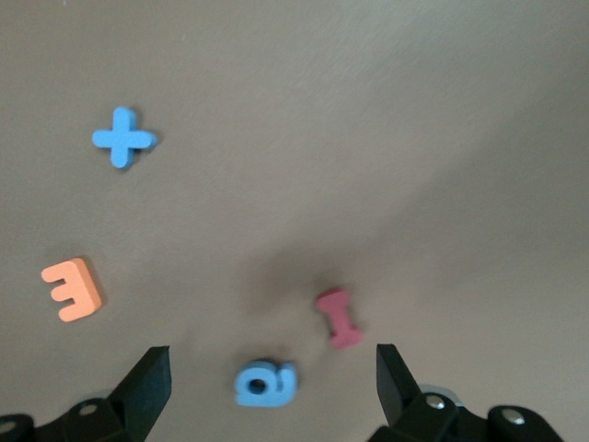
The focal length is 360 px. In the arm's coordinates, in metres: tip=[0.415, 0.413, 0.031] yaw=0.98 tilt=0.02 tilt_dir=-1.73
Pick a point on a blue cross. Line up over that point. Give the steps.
Blue cross: at (123, 138)
Where the gripper would land: (278, 319)
Gap right in the picture ≈ -0.077 m
Gap up in the picture ≈ 0.100 m
Picture right, in the arm's axes = (cos(yaw), sin(yaw)) = (cos(0.98), sin(0.98)) = (0.557, 0.830)
Picture up, in the arm's axes = (-sin(yaw), cos(yaw)) = (-0.830, 0.557)
Move = gap right * picture right + gap up * picture up = -0.077 * (0.557, 0.830) + 0.100 * (-0.830, 0.557) = (-0.126, -0.008) m
New position = tip + move = (0.415, 0.413) + (-0.126, -0.008) = (0.289, 0.405) m
Distance to move = sqrt((-0.126)^2 + (-0.008)^2) = 0.126 m
Lined up before moving (within 0.02 m)? 0.126 >= 0.02, so no
